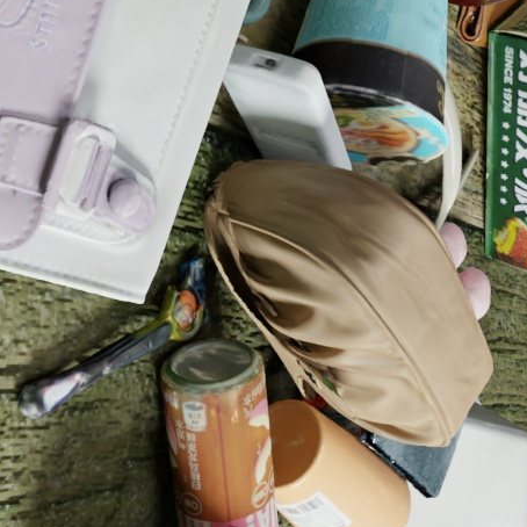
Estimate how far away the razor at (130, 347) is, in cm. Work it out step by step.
Edge pixels: (24, 416), (206, 276)
Actual span across the line of sight ≈ 11.9 cm
Apparent span = √((206 - 24)² + (416 - 276)²) = 230 px
Focal length ≈ 1070 px
Distance = focal length · actual span / apparent span = 1070 · 11.9 / 230 = 55.4 cm
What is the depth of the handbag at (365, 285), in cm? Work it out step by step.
Edge pixels: (203, 214), (491, 372)
Actual span across the line of sight ≈ 19.0 cm
Apparent span = √((491 - 203)² + (372 - 214)²) = 328 px
Distance = focal length · actual span / apparent span = 1070 · 19.0 / 328 = 62.0 cm
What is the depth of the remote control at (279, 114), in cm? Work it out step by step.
Edge pixels: (236, 45), (351, 169)
Actual span across the line of sight ≈ 9.4 cm
Apparent span = √((351 - 236)² + (169 - 45)²) = 169 px
Distance = focal length · actual span / apparent span = 1070 · 9.4 / 169 = 59.5 cm
